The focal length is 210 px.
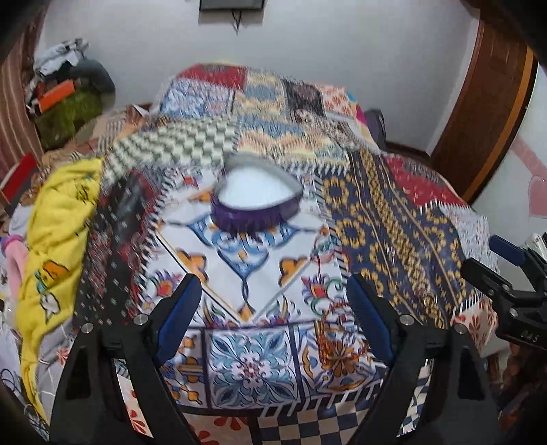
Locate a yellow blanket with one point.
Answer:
(58, 233)

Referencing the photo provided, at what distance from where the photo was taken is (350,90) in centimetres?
131.0

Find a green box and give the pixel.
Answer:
(68, 110)

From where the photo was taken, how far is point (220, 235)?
201mm

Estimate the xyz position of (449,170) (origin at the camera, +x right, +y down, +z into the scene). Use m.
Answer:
(1.644, -0.467, 1.430)

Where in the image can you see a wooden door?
(485, 103)

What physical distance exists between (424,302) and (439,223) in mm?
111

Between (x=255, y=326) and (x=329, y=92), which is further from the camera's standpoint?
(x=329, y=92)

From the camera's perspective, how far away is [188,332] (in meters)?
0.135

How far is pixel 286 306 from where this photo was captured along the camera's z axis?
0.164 m

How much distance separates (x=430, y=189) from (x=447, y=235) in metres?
0.098

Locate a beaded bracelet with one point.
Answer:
(337,320)

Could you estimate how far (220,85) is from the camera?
22.46 inches

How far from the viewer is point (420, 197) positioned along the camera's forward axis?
268 millimetres

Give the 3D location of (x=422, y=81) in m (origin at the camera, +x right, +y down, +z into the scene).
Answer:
(1.269, -1.197, 1.164)

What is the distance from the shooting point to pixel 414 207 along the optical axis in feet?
0.864

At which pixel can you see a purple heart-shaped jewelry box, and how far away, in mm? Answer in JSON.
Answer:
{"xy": [255, 200], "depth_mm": 214}

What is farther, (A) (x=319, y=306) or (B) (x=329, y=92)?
(B) (x=329, y=92)

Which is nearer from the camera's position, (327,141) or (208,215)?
(208,215)

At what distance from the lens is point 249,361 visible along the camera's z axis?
128 millimetres

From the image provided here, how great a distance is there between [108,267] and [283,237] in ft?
0.670

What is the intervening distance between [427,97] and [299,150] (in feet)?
6.406
